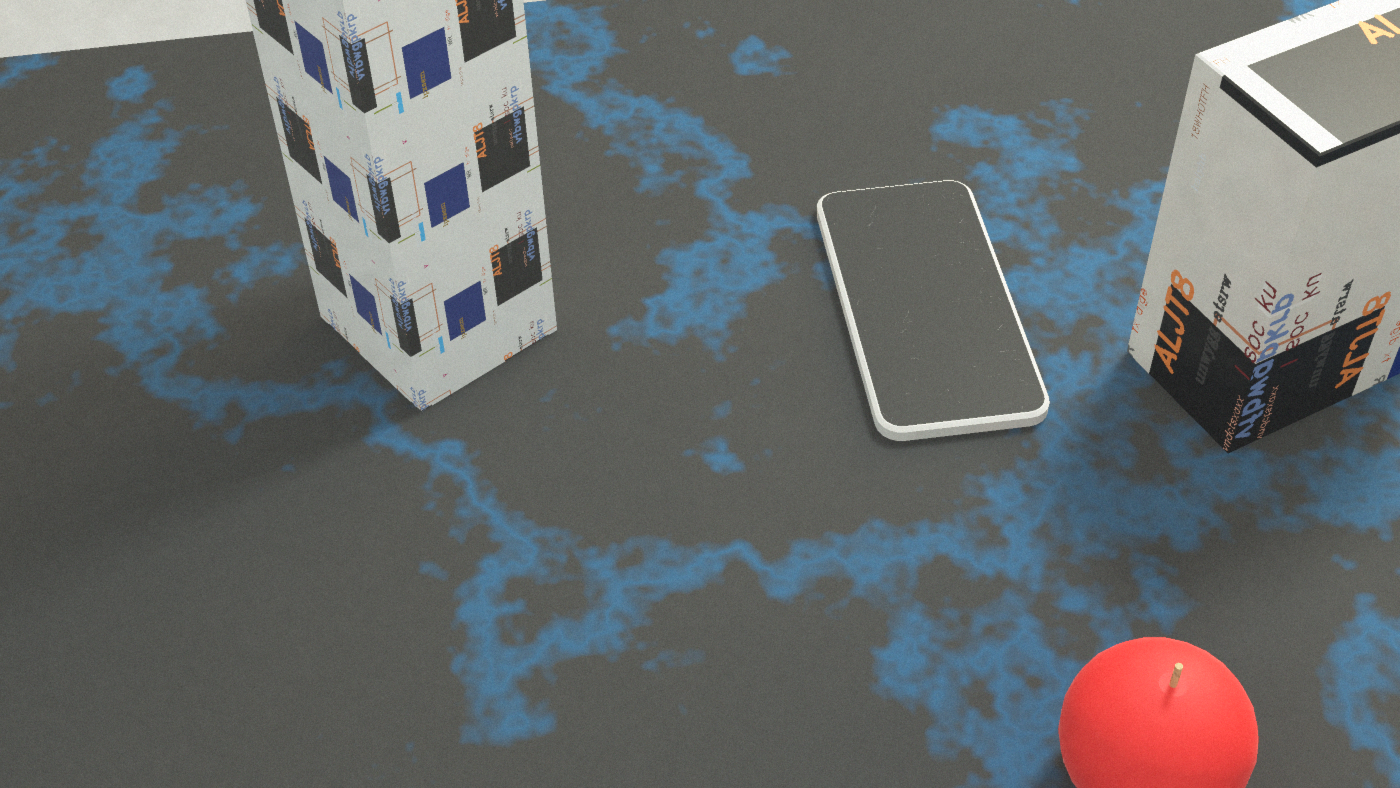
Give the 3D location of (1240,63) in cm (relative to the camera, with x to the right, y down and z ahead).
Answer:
(18.9, -11.5, 62.5)

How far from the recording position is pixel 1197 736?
21.77 inches

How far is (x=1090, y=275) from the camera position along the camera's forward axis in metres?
0.772

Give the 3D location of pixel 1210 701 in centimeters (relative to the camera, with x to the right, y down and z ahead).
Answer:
(15.9, 9.6, 55.9)

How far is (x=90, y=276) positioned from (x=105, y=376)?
6.4 cm

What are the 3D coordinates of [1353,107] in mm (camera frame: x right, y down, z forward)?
(222, -97, 607)

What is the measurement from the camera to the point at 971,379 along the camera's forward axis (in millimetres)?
720

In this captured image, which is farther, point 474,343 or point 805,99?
point 805,99

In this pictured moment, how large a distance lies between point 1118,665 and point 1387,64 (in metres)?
0.233

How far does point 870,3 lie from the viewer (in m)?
0.910

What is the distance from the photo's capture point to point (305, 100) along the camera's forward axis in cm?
64.7

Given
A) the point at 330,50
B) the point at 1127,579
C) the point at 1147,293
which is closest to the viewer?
the point at 330,50

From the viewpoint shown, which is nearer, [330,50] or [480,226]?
[330,50]

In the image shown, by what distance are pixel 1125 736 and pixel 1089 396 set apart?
199 mm

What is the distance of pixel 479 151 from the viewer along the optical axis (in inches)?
25.98

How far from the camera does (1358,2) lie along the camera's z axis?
2.127ft

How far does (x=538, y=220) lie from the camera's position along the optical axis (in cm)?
70.5

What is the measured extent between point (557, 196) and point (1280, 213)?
1.080ft

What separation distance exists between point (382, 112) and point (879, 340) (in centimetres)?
23.1

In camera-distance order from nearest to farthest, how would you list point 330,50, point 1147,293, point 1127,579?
point 330,50, point 1127,579, point 1147,293

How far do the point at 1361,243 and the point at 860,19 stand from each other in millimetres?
331

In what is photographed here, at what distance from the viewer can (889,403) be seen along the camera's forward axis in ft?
2.335
